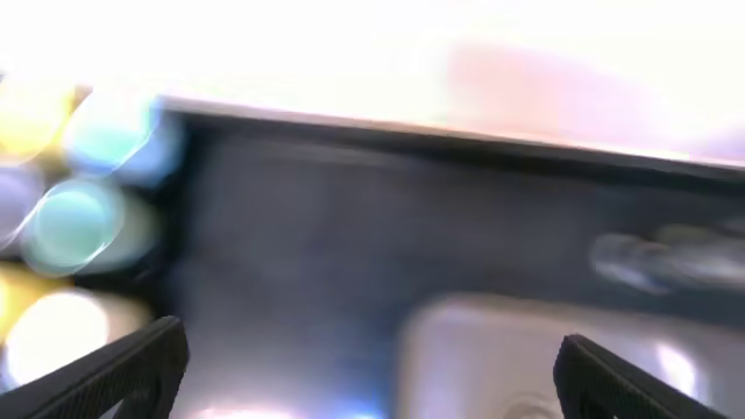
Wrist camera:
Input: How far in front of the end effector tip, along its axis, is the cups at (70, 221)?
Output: Approx. 20.9 centimetres
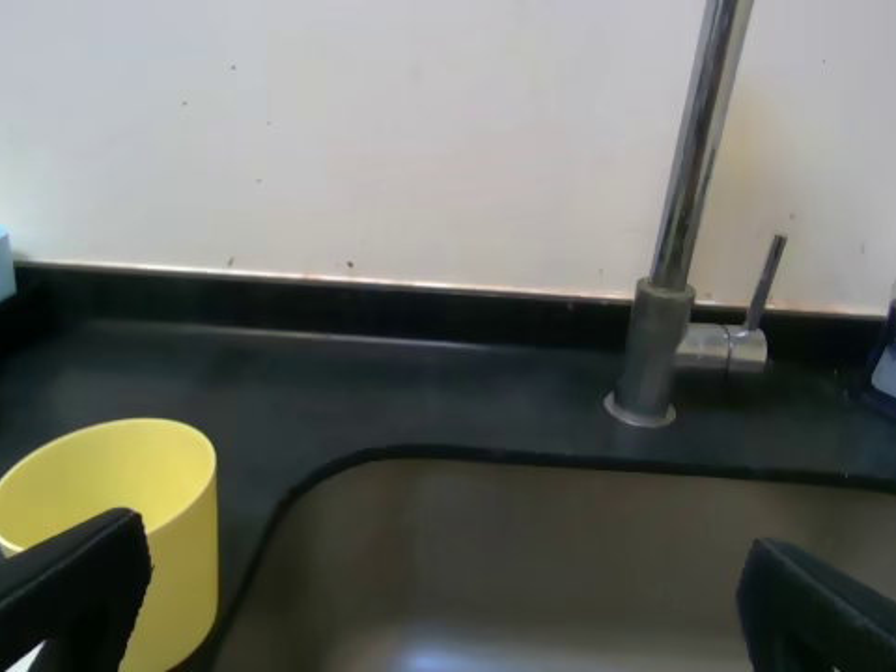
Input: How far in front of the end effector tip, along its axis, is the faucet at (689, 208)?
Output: Approx. 28.8 centimetres
